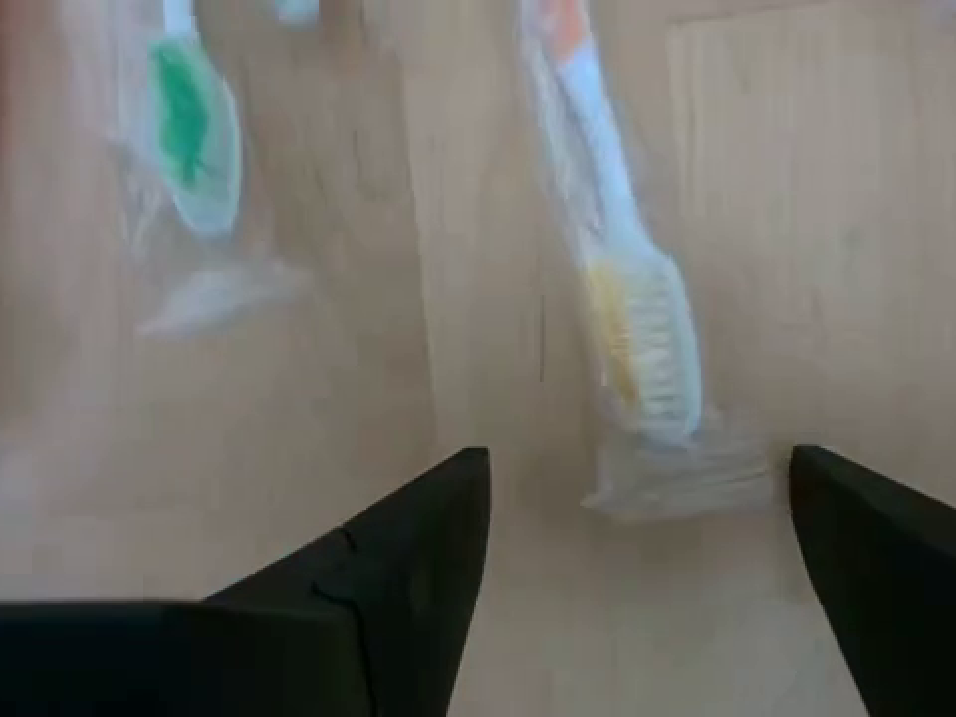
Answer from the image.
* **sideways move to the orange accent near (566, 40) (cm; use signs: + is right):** -1.2
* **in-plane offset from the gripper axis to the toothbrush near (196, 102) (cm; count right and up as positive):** (-8.0, 5.9)
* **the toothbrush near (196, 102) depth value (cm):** 11.5
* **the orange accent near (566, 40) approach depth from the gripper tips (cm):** 2.0
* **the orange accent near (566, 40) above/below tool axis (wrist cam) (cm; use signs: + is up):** 6.8
